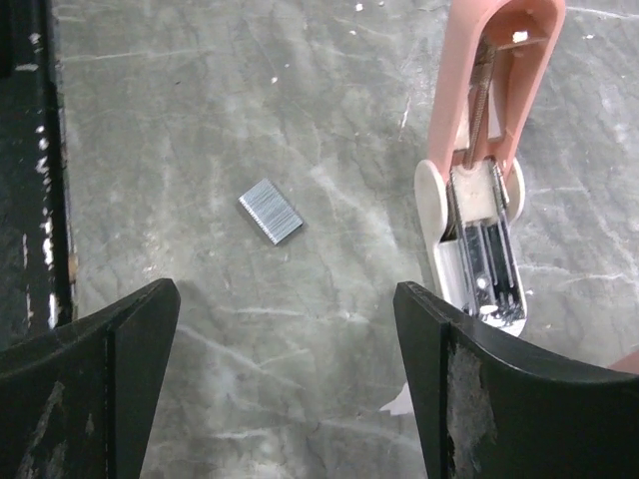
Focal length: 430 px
Measure how far the salmon-pink stapler is from the gripper's fingertips. I need it in m. Round it. Reply in plain English.

Around 0.10 metres to the salmon-pink stapler.

